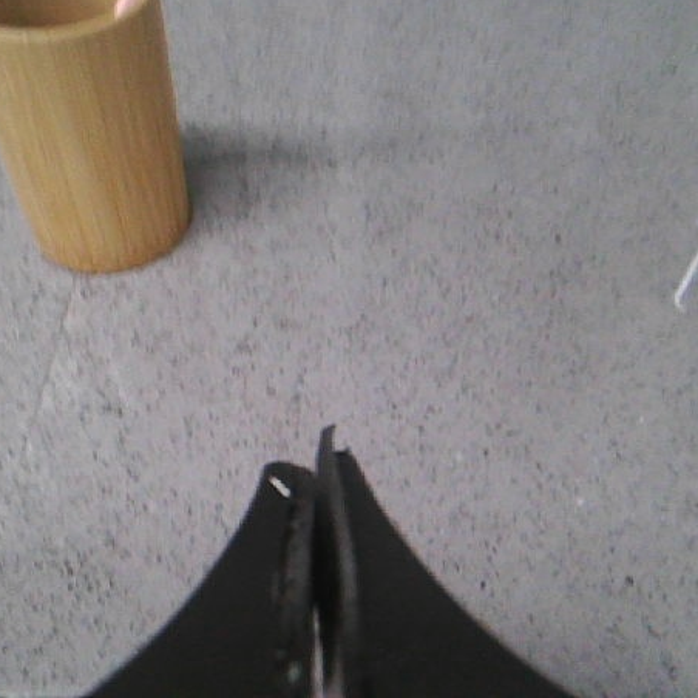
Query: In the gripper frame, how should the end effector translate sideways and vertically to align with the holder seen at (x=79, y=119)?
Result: left by 9.0 centimeters, up by 3.6 centimeters
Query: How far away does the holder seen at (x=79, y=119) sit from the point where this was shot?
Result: ~29.7 centimeters
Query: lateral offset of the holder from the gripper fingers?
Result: left by 9.0 centimeters
